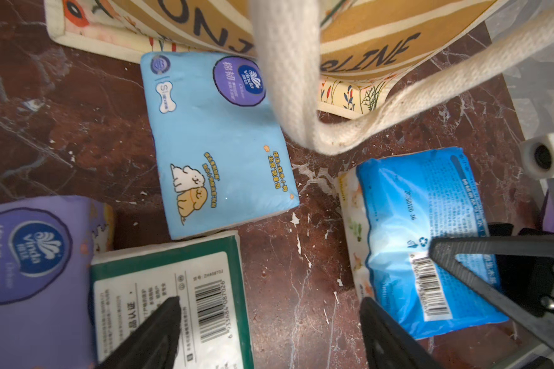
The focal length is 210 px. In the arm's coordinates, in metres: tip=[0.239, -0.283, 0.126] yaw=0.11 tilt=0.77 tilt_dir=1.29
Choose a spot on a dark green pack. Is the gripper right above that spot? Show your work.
Dark green pack: at (207, 275)
Going straight down, the gripper lands at: (242, 285)
Error right in the image ≈ -0.024 m
Error up in the image ≈ 0.008 m
Image right, in the arm's axes = (cos(yaw), sin(yaw)) = (cos(0.11), sin(0.11)) = (0.994, 0.110)
Image up, in the arm's axes = (-sin(yaw), cos(yaw)) = (-0.110, 0.994)
Move = error right · image right + error up · image up = -0.024 · (0.994, 0.110) + 0.008 · (-0.110, 0.994) = (-0.025, 0.005) m
New position = tip + move = (0.239, -0.283) + (-0.025, 0.005) = (0.214, -0.278) m
Distance to move = √((-0.025)² + 0.005²) = 0.025 m
Lined up (within 0.02 m)? 0.025 ≥ 0.02, so no
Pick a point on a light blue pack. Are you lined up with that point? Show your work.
Light blue pack: at (219, 141)
Going straight down, the gripper lands at: (242, 285)
Error right in the image ≈ -0.022 m
Error up in the image ≈ 0.096 m
Image right, in the arm's axes = (cos(yaw), sin(yaw)) = (cos(0.11), sin(0.11)) = (0.994, 0.110)
Image up, in the arm's axes = (-sin(yaw), cos(yaw)) = (-0.110, 0.994)
Move = error right · image right + error up · image up = -0.022 · (0.994, 0.110) + 0.096 · (-0.110, 0.994) = (-0.032, 0.093) m
New position = tip + move = (0.239, -0.283) + (-0.032, 0.093) = (0.207, -0.190) m
Distance to move = √((-0.032)² + 0.093²) = 0.098 m
Lined up (within 0.02 m)? 0.098 ≥ 0.02, so no
